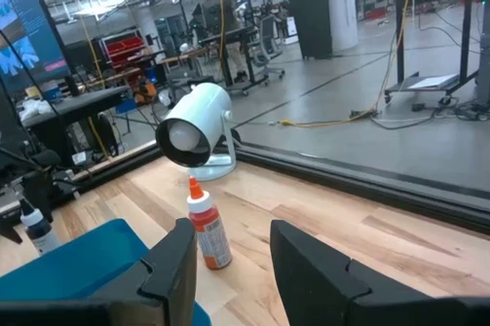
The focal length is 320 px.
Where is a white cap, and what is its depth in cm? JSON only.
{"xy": [199, 204], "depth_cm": 35.7}
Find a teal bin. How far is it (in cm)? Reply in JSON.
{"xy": [69, 272], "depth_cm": 42.3}
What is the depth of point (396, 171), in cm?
202.3
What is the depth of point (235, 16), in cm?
411.9
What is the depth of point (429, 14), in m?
3.538
